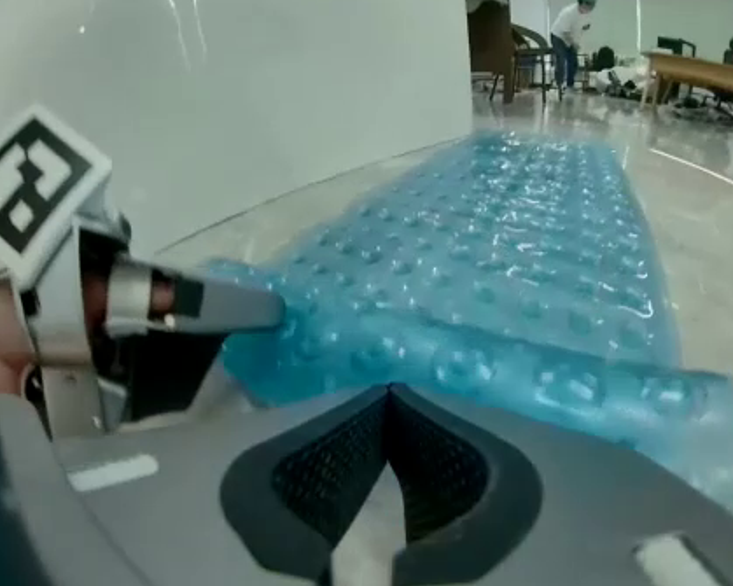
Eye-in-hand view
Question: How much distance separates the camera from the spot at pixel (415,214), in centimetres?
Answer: 34.6cm

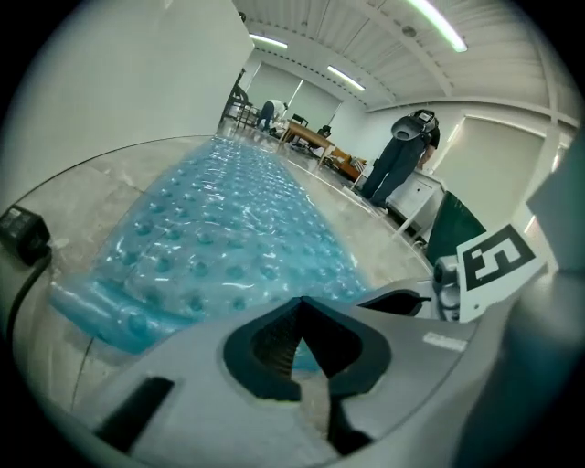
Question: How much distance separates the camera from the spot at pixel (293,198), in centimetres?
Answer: 41.5cm

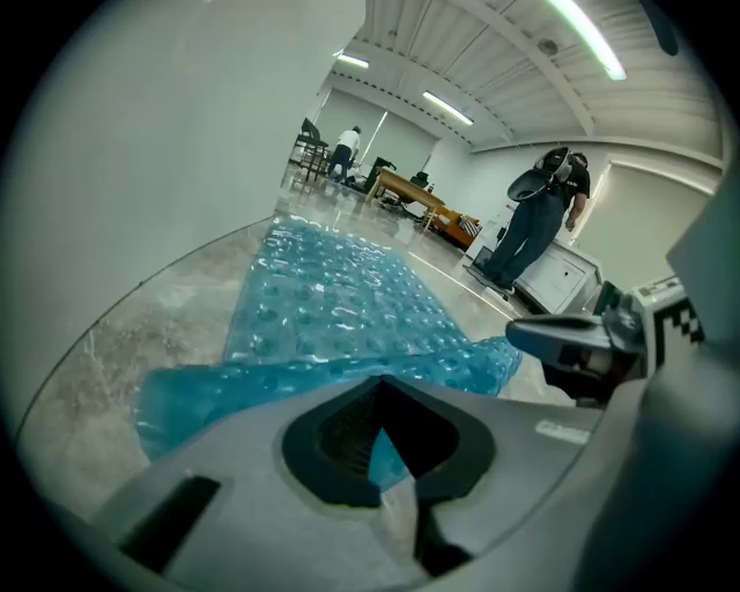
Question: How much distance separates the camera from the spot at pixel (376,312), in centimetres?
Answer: 27.0cm

